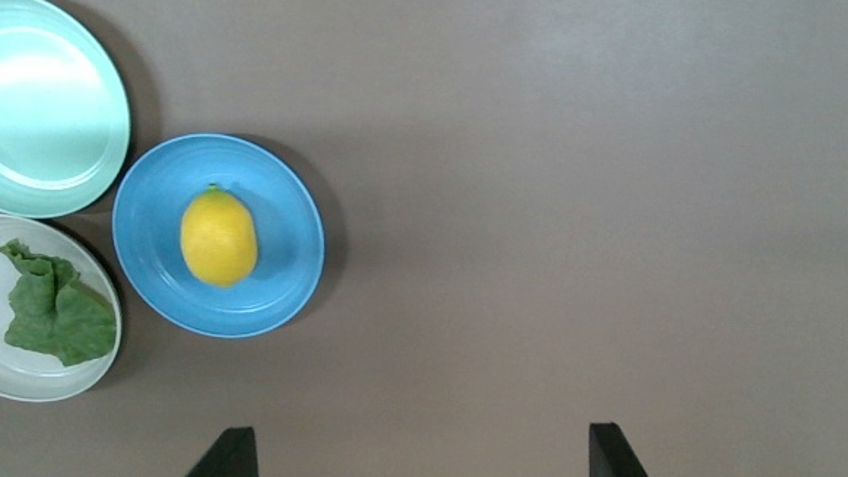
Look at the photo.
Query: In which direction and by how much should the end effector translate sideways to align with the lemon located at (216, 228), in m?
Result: left 0.196
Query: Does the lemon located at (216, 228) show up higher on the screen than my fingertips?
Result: yes
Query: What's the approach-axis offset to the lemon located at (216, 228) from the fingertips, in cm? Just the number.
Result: 32.6
